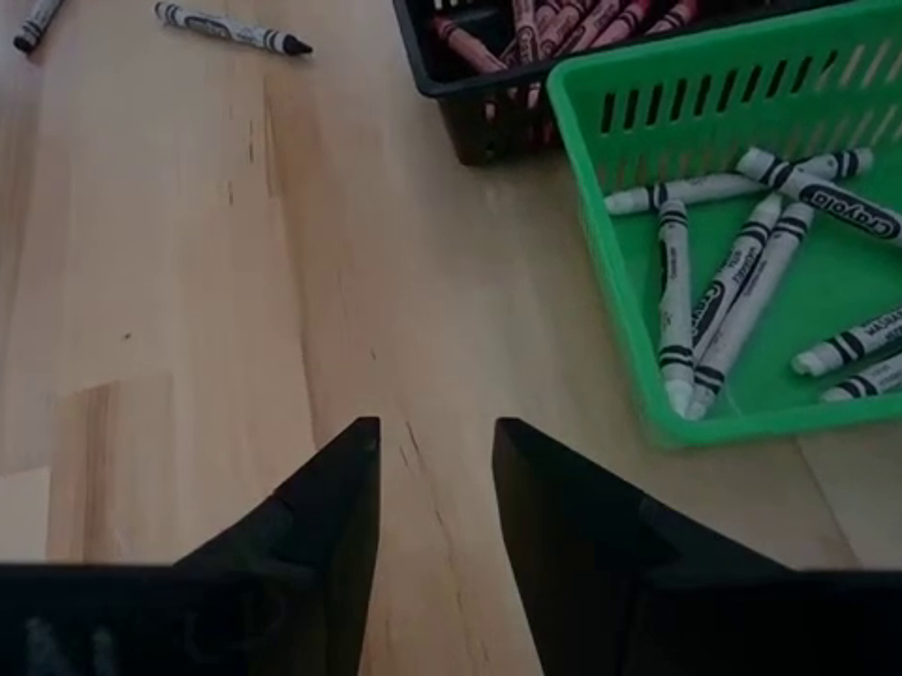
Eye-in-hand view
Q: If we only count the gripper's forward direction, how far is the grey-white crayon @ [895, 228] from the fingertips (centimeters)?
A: 9 cm forward.
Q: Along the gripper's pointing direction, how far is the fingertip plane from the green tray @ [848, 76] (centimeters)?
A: Still 10 cm.
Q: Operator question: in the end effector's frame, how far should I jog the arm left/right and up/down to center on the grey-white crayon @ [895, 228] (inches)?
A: It's 6 in to the right and 1 in up.
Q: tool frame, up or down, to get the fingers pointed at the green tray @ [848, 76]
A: In the gripper's frame, pointing straight at the green tray @ [848, 76] requires the gripper to move up.
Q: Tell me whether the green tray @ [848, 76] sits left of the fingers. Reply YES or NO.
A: NO
